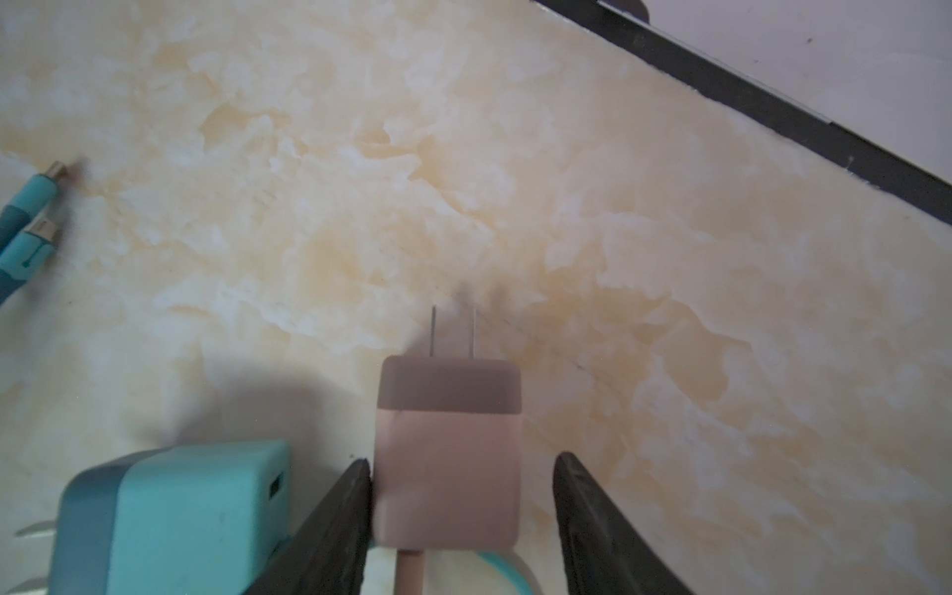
(1) Hauling the teal plug @ column 175, row 514 over to the pink two-prong plug @ column 447, row 452, which side of the teal plug @ column 175, row 514 is the leading side, right or left?
A: left B: right
Solution: B
(2) Would pulling the teal plug @ column 175, row 514 toward the pink two-prong plug @ column 447, row 452 mean dragging it to the right in the image?
A: no B: yes
Solution: B
